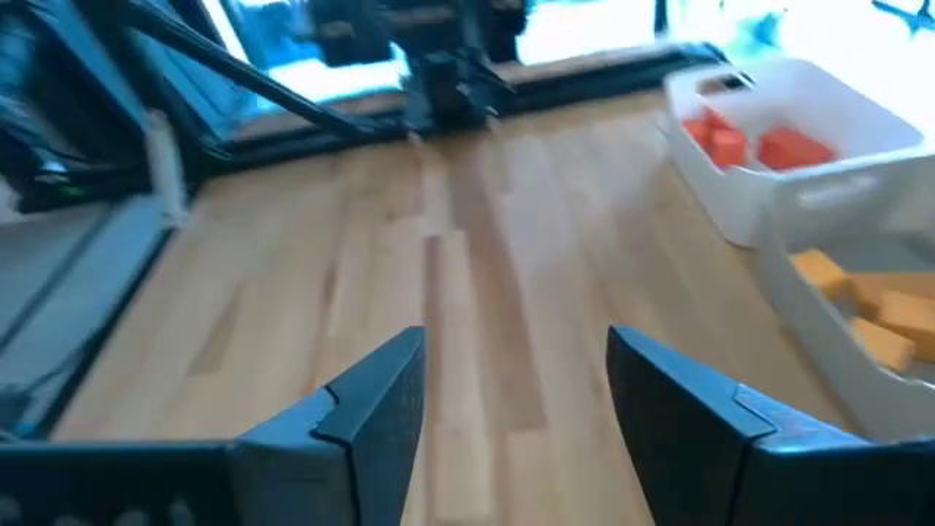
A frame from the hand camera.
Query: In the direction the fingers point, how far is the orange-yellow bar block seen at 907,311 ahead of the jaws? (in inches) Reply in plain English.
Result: Counting only the direction the gripper points, the orange-yellow bar block seen at 907,311 is ahead of the jaw tips by 7.0 inches.
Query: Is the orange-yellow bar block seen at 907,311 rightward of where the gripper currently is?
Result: Yes.
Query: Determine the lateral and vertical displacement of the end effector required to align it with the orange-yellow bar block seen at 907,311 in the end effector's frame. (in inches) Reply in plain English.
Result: Aligning the claw with the orange-yellow bar block seen at 907,311 in the gripper frame takes 10.5 inches right and 3.1 inches down.
